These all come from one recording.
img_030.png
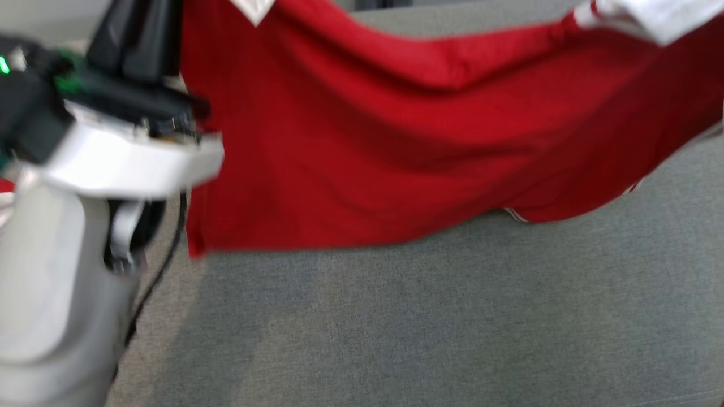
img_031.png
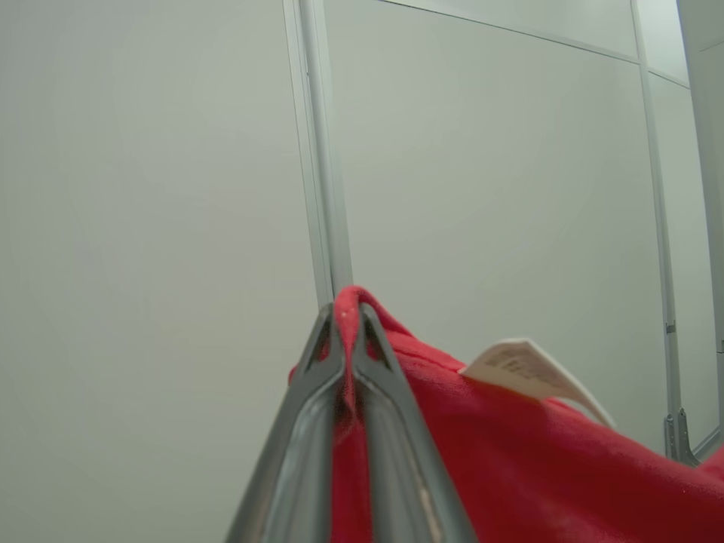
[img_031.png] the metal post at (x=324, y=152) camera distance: 62.8 cm.
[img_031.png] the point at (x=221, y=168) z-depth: 55.4 cm.
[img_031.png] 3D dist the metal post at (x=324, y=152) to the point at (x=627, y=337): 93.7 cm.
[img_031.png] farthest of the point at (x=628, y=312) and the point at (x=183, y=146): The point at (x=628, y=312).
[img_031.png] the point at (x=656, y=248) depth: 107.1 cm.
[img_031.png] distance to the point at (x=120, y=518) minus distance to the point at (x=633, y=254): -55.6 cm.
